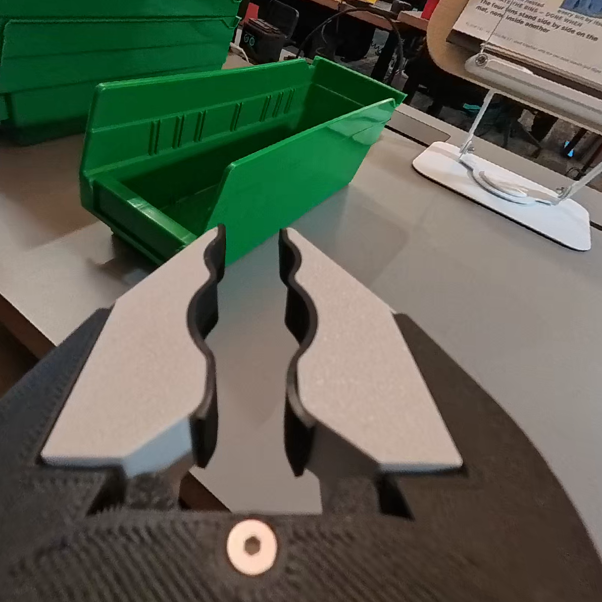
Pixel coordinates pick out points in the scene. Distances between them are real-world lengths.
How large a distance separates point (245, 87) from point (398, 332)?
299 millimetres

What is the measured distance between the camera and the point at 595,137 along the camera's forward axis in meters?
3.755

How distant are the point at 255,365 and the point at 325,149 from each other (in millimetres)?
171

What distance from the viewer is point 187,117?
280 mm

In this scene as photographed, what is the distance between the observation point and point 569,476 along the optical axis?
0.268 m

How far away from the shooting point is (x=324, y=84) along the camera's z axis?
0.416 meters

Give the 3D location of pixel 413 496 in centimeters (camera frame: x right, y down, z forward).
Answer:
(1.5, 2.8, 6.4)

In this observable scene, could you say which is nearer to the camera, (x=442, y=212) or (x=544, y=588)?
(x=544, y=588)

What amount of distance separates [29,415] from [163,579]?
0.038 metres

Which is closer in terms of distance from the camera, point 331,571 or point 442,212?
point 331,571

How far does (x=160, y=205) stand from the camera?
307 mm

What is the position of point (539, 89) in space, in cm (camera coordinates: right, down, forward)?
(23.5, -21.5, 42.2)

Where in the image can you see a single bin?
[231, 148]

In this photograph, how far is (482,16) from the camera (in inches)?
16.88

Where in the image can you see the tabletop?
(504, 358)

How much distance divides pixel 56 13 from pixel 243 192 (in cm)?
21.7

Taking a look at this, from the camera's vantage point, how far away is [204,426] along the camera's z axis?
0.237 ft

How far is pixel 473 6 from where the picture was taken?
430 mm
